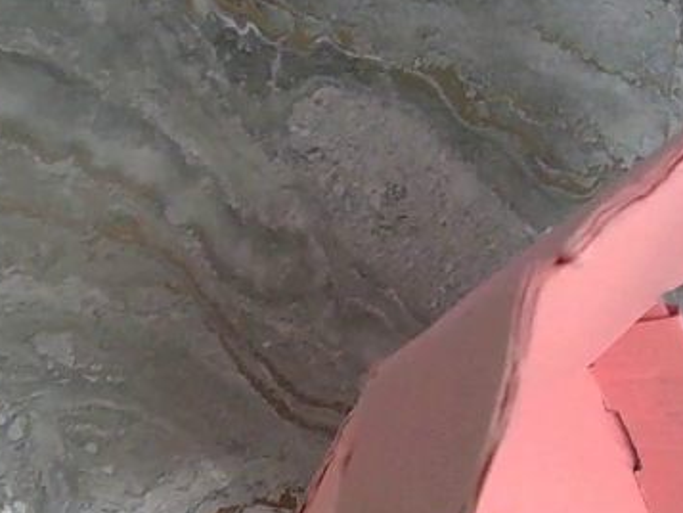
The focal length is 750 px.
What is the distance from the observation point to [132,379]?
7.39 inches

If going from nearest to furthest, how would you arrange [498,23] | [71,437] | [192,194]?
[71,437], [192,194], [498,23]

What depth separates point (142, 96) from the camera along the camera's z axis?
0.650 ft

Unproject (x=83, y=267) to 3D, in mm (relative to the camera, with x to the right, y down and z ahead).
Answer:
(-64, 3, 185)

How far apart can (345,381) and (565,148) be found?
124 millimetres

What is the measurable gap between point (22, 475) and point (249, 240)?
0.276ft

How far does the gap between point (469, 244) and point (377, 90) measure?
0.057 metres

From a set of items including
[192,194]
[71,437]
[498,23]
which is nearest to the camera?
[71,437]

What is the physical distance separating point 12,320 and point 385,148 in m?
0.120

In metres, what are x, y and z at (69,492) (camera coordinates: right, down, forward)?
(-0.066, 0.057, 0.176)

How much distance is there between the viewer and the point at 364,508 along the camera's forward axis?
68mm

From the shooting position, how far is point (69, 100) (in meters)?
0.188

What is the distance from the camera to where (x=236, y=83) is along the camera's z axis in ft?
0.697

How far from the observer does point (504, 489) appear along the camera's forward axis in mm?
243

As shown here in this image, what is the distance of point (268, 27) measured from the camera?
22.0cm

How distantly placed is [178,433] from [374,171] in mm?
98

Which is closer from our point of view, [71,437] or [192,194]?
[71,437]

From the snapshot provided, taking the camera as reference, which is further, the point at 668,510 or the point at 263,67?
the point at 668,510

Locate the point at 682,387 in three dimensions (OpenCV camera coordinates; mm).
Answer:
(111, 43, 243)

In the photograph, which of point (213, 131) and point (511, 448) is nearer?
point (213, 131)

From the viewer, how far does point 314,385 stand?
21.4 centimetres

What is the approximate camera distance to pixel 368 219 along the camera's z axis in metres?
0.230

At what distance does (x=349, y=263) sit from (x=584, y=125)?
0.116 metres
